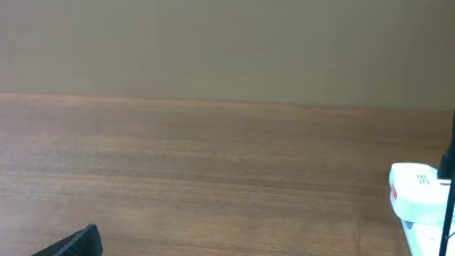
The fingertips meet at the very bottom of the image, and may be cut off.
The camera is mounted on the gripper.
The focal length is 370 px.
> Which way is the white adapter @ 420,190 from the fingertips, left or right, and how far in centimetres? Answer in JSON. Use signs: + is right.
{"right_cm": 12.8}
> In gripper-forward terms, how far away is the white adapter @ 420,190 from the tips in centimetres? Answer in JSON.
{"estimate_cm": 20.6}
